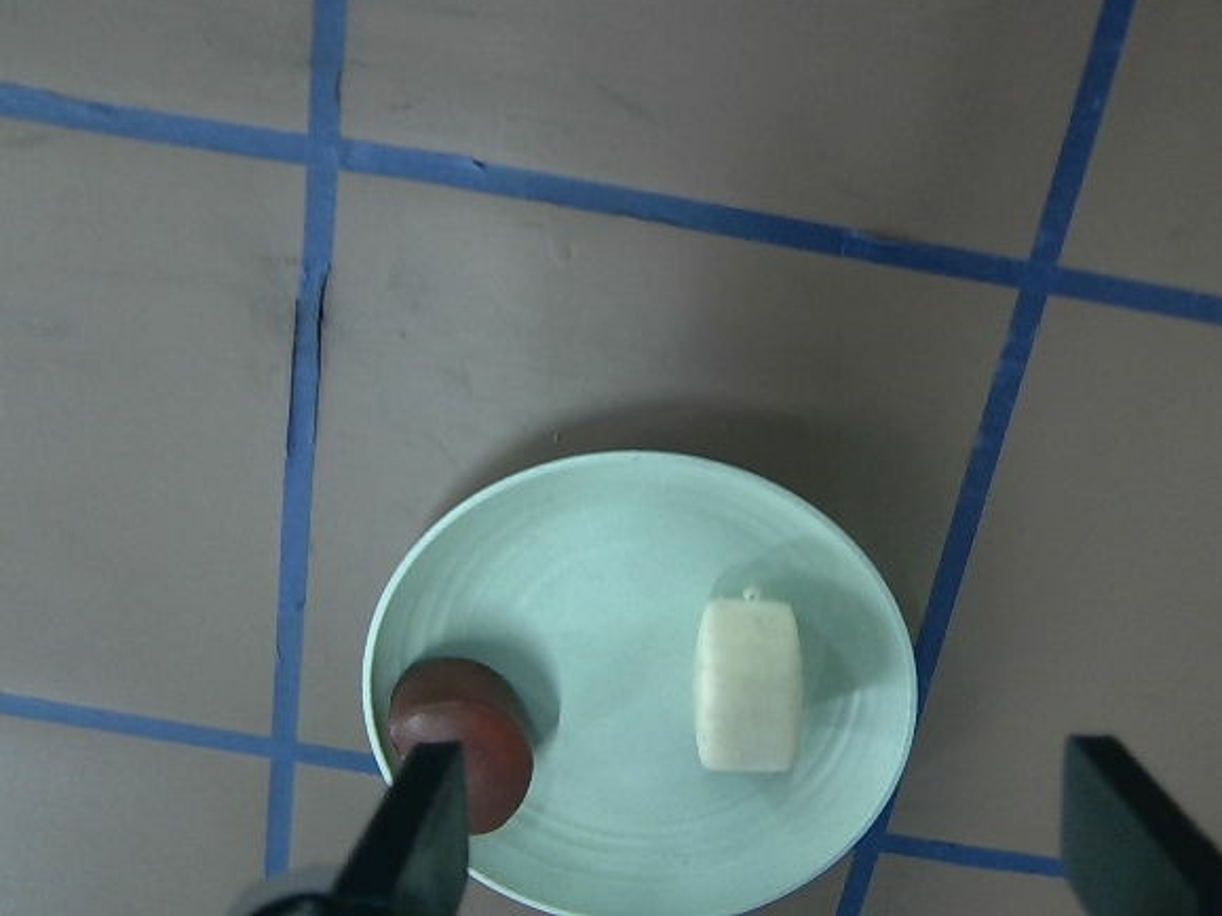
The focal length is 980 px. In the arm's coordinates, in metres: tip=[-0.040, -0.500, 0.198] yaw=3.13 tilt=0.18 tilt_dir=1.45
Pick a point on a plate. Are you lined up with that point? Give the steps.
Plate: pixel (575, 573)
Going straight down, the gripper lands at: (727, 420)
Gap right in the image ≈ -0.056 m
Gap up in the image ≈ -0.059 m
Image right, in the arm's axes = (cos(yaw), sin(yaw)) = (cos(3.13), sin(3.13)) = (-1.000, 0.012)
Image up, in the arm's axes = (-sin(yaw), cos(yaw)) = (-0.012, -1.000)
Move = gap right · image right + gap up · image up = -0.056 · (-1.000, 0.012) + (-0.059) · (-0.012, -1.000) = (0.057, 0.058) m
Target = tip + move = (-0.040, -0.500) + (0.057, 0.058) = (0.017, -0.442) m
Distance to move = √(0.057² + 0.058²) = 0.081 m
Lined up (within 0.02 m)? 0.081 ≥ 0.02, so no
